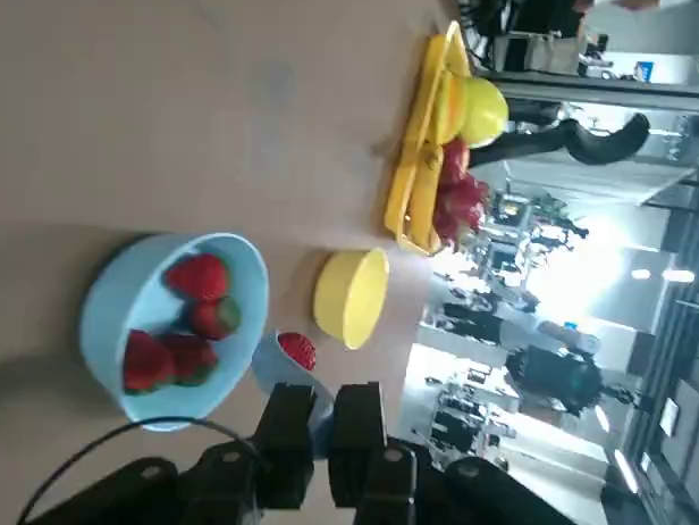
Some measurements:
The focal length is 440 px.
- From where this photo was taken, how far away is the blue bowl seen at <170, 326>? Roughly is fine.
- about 28cm
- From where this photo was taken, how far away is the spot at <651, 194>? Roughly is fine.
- about 562cm
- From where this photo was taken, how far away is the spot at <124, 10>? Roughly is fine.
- about 22cm
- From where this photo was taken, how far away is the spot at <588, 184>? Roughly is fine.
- about 578cm
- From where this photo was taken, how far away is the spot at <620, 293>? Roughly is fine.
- about 576cm
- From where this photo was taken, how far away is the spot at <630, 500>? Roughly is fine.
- about 538cm
